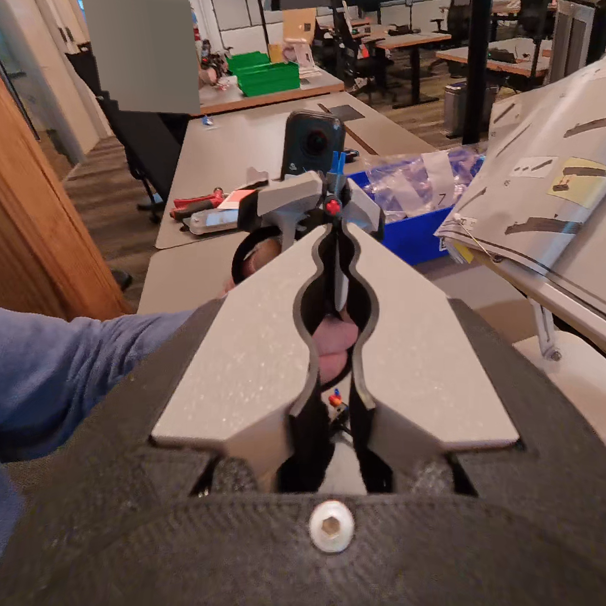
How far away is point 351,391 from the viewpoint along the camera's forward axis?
3.17 inches

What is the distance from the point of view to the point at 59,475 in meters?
0.065

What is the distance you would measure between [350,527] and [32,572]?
40mm

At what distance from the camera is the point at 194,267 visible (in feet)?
2.464

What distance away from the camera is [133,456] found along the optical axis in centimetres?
6.7

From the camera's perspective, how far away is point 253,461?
7.2 centimetres

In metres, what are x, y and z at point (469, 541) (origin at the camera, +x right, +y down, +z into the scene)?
(0.021, 0.029, 0.050)

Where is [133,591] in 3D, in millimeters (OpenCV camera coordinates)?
(-19, 32, 50)

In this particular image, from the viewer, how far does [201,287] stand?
0.697 m

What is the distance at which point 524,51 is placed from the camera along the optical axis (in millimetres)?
2162

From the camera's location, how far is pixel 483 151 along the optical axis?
1.855ft

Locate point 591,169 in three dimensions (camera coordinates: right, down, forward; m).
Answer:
(0.230, -0.107, 0.276)

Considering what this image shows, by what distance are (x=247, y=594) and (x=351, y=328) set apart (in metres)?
0.190

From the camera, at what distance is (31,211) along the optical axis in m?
0.669

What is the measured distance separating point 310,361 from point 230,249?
0.726 meters
